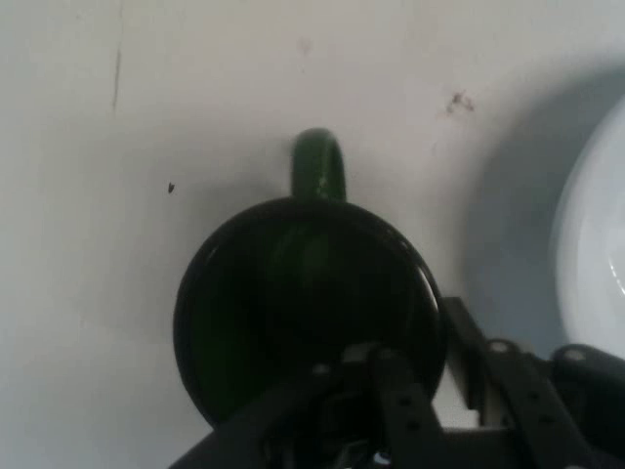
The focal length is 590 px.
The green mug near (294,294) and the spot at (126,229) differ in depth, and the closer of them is the green mug near (294,294).
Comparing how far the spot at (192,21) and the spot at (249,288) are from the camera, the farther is the spot at (192,21).
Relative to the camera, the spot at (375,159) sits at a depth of 24.5 centimeters.
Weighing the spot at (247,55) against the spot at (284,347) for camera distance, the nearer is the spot at (284,347).
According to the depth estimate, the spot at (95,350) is 28.5 centimeters from the camera.
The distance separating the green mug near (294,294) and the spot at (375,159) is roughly 7.1 centimeters.
